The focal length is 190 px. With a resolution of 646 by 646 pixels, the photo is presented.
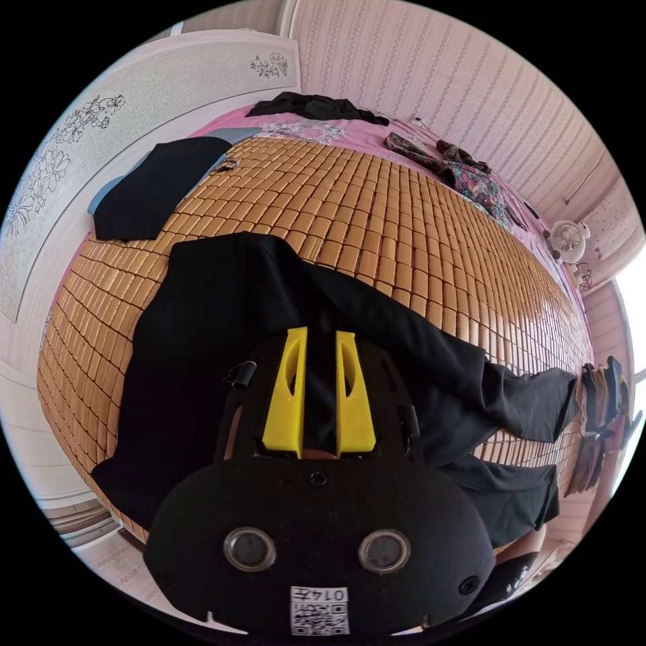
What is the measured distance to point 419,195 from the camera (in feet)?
1.260

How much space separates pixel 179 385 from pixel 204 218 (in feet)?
0.961

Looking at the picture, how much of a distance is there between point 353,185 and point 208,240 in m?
0.327

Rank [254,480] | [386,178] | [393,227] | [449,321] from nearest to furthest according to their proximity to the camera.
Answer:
[254,480], [449,321], [393,227], [386,178]

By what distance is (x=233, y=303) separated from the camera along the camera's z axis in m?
0.217

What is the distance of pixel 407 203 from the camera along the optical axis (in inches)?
14.12

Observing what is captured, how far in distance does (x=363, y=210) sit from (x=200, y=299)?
0.321 m

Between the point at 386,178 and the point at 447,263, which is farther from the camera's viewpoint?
the point at 386,178

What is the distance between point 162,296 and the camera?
0.680 ft

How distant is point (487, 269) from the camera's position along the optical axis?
339 mm

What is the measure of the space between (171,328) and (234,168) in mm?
424

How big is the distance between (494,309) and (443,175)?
51.7 cm

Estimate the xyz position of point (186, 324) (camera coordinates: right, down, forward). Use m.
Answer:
(-0.179, -0.006, 0.203)

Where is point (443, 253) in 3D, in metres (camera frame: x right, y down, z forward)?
(0.229, -0.148, 0.313)

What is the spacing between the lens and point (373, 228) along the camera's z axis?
0.306 m

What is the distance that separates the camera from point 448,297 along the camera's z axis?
0.914 feet

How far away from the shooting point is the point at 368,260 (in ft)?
0.917

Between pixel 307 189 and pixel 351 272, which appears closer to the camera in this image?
pixel 351 272

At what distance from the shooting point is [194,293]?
21.6 centimetres

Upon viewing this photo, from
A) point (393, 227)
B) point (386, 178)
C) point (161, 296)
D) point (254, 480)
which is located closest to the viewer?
point (254, 480)

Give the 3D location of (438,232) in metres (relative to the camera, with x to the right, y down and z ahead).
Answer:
(0.243, -0.209, 0.337)

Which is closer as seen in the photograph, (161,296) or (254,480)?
(254,480)

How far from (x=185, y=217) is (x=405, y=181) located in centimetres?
54.8
